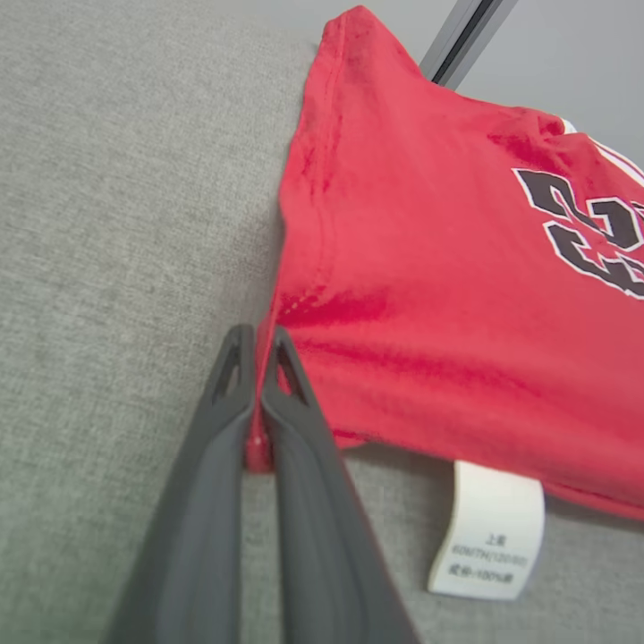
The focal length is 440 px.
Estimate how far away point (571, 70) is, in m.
0.62
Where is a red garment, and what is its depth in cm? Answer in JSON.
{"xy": [545, 332], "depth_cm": 16.3}
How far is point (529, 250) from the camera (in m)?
0.20
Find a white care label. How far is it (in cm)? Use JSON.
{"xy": [489, 551], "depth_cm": 10.2}
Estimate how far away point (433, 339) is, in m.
0.14
